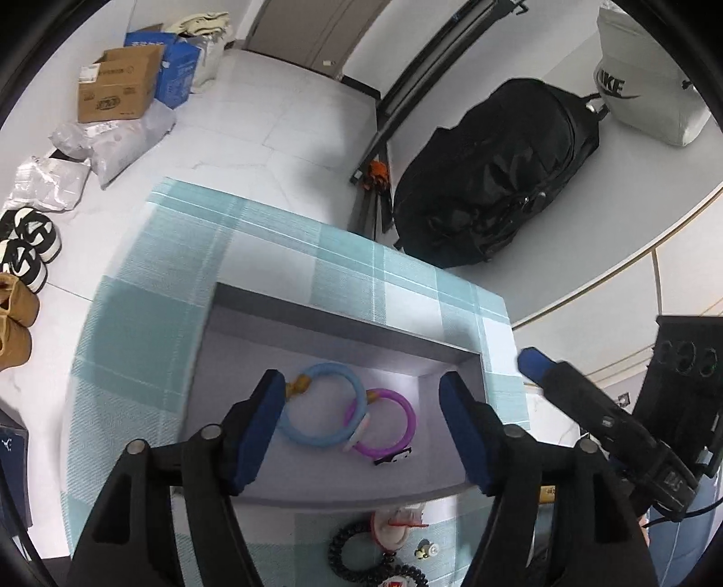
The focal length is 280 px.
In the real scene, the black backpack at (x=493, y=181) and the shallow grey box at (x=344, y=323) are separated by 36.4 cm, point to point.
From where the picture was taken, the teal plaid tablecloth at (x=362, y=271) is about 25.8 cm away.
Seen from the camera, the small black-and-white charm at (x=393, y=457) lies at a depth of 16.6 cm.
